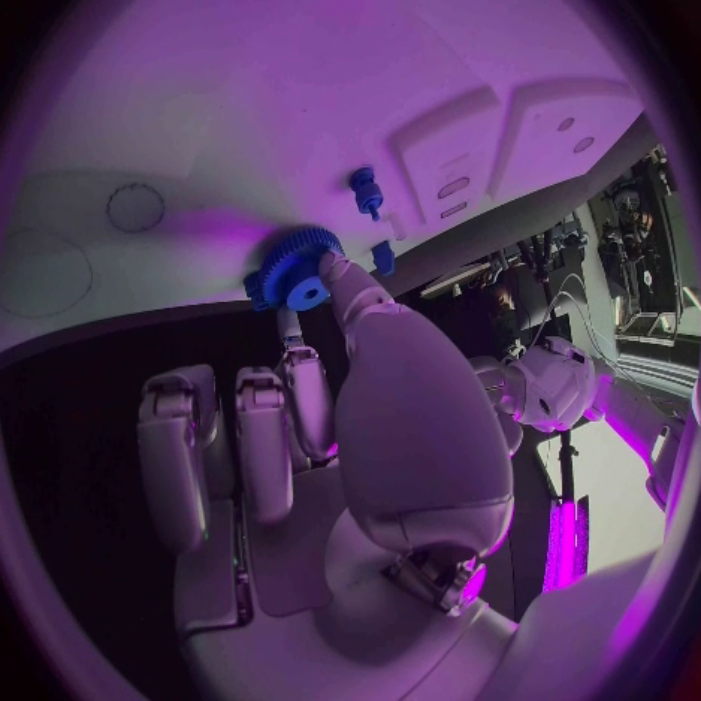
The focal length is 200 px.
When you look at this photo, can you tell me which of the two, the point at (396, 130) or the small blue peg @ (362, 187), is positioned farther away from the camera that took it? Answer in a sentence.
Comparing the point at (396, 130) with the small blue peg @ (362, 187), the object at greater depth is the small blue peg @ (362, 187).
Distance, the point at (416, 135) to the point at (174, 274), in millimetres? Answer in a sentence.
The straight-line distance between the point at (416, 135) and the point at (174, 274) is 139 mm.
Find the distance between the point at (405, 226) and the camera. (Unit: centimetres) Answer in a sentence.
From the viewpoint of this photo, the point at (405, 226) is 16.3 cm away.
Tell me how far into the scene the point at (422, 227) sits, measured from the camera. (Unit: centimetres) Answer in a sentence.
In camera coordinates, the point at (422, 227) has a depth of 17.8 cm.
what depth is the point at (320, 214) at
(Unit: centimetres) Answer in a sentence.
The range from the camera to the point at (320, 214) is 10.8 cm.
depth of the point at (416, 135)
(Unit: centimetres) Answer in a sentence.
The point at (416, 135) appears at a camera distance of 6.7 cm.
